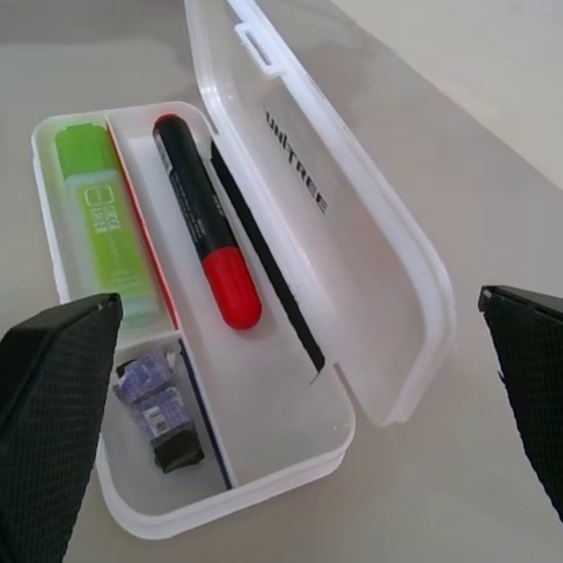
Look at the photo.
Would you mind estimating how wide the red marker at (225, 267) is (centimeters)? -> 1.6
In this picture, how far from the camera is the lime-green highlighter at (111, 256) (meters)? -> 0.203
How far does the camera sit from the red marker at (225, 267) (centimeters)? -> 23.3
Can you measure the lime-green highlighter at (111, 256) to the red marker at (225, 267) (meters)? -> 0.051
